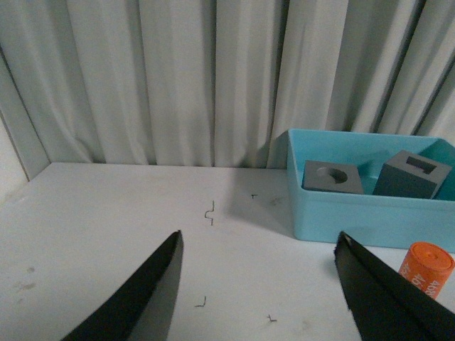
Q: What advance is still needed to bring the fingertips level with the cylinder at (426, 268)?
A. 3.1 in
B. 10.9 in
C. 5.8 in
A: C
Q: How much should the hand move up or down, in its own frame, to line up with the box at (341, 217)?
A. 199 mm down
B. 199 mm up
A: A
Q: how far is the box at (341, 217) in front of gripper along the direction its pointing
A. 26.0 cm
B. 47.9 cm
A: A
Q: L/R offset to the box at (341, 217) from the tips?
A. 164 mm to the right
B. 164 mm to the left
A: A
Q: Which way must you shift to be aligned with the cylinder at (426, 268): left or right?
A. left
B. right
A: B
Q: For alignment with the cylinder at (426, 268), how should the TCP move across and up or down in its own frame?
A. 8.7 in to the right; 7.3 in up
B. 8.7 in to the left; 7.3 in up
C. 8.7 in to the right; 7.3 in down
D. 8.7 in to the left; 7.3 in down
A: C
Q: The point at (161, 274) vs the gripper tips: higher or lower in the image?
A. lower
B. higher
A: A
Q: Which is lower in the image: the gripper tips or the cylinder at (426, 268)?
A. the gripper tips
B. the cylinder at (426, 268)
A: B
